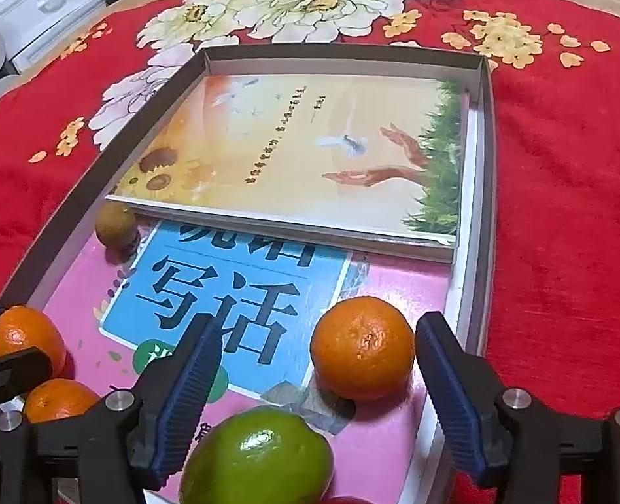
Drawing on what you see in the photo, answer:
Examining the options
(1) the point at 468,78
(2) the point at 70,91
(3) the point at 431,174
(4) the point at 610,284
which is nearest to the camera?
(4) the point at 610,284

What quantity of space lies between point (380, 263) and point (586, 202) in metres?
0.113

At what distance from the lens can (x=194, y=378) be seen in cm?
9.5

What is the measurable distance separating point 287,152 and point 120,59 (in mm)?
283

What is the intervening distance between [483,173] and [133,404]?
181 millimetres

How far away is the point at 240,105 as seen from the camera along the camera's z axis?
0.263 meters

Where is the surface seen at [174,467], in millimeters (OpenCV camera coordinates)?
(-30, 48, 75)

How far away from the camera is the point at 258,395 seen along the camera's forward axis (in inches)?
6.11

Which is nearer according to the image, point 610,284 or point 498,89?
point 610,284

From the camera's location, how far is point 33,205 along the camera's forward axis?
26.3 cm

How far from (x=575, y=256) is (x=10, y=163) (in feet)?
1.405

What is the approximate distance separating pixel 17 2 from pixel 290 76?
131.5 centimetres

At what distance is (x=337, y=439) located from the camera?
0.460ft

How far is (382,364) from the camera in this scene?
0.423ft

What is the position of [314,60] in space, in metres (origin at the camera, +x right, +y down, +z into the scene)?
(0.003, -0.138, 0.268)

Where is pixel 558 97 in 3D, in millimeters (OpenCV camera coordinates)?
(163, -98, 212)

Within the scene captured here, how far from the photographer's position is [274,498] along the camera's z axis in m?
0.102

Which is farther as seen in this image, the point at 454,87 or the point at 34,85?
the point at 34,85

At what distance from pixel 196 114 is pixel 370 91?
0.123 meters

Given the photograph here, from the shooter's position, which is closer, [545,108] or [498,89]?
[545,108]

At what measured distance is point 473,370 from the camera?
0.287 feet

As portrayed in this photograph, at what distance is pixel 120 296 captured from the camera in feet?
0.641

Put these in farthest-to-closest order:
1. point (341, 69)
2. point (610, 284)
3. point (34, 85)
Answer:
point (34, 85) → point (341, 69) → point (610, 284)
